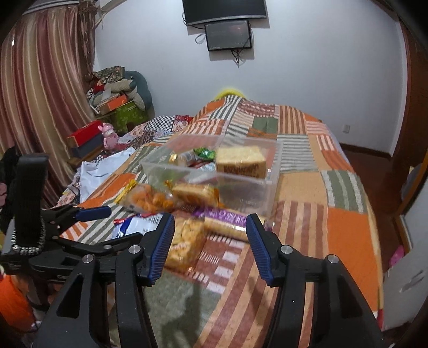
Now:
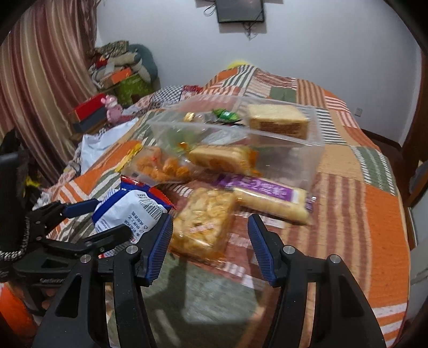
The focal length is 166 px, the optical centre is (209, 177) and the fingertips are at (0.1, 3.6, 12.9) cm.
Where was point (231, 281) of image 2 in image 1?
[199, 286]
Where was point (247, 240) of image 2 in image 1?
[212, 256]
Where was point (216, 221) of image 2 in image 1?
[188, 243]
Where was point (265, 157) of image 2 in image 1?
[231, 192]
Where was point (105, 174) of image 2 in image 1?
[105, 203]
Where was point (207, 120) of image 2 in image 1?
[189, 159]
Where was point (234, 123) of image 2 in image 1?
[212, 161]
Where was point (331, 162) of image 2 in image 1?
[296, 190]
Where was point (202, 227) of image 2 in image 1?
[177, 246]
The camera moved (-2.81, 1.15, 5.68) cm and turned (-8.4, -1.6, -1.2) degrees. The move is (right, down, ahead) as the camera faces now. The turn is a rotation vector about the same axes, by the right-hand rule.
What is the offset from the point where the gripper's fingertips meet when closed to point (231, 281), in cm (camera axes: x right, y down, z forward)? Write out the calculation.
In image 1: (199, 286)
Lens distortion: too large to triangulate
Depth by eye ~ 12.0 cm
Right of the camera ~ 1.9 cm
Down from the camera ~ 8.8 cm
From the fingertips = (right, down, depth) - fingertips = (1.9, 8.8, 12.0) - (0.1, 3.6, 12.9) = (1.8, 5.2, -0.9) cm
Between the fingers? no
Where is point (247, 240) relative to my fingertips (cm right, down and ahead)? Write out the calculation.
In image 1: (212, 256)
Lens distortion: too large to triangulate
Depth by eye ~ 15.0 cm
Right of the camera ~ 3.7 cm
Down from the camera ~ 6.1 cm
From the fingertips = (right, down, depth) - fingertips = (3.7, 6.1, 15.0) - (0.1, 3.6, 12.9) = (3.6, 2.5, 2.1) cm
Between the fingers? no
